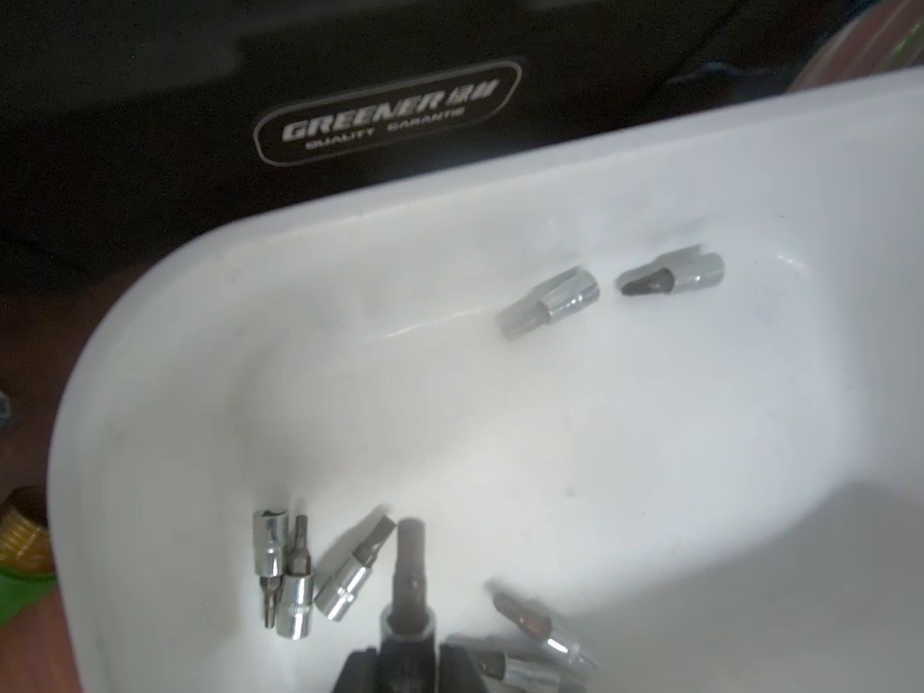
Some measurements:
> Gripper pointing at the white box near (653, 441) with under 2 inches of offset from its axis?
No.
